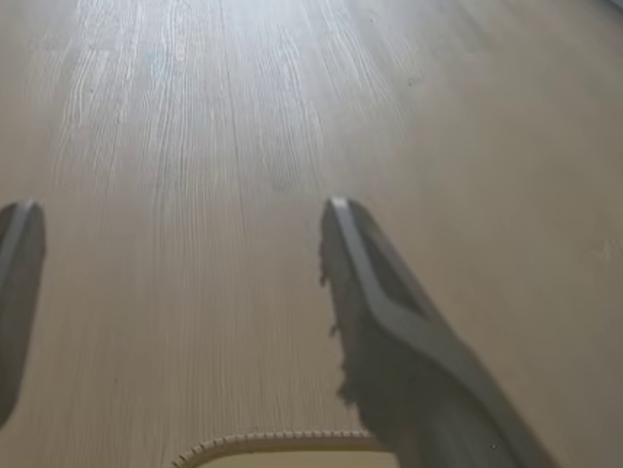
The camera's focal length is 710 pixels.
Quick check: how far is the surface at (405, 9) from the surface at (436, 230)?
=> I get 2.4 ft.
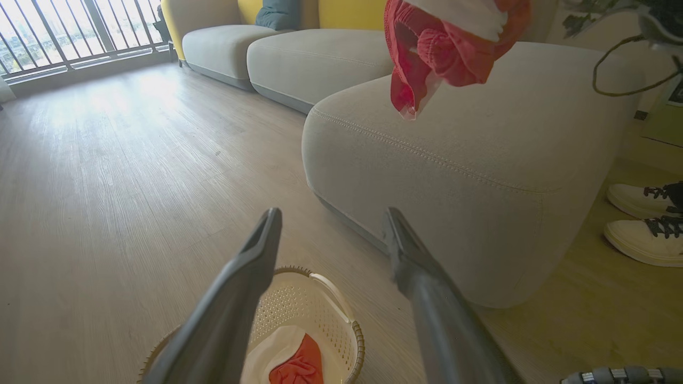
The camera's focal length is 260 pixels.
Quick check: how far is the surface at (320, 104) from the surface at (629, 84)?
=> I get 2.6 ft.
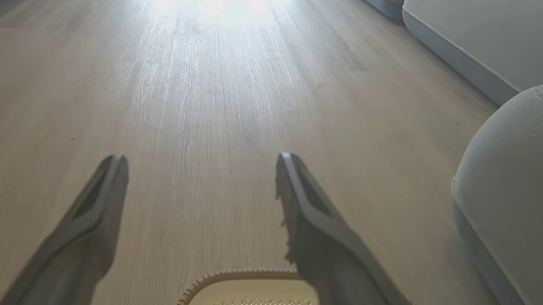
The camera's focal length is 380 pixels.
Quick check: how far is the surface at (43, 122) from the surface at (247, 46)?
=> I get 2.6 ft.
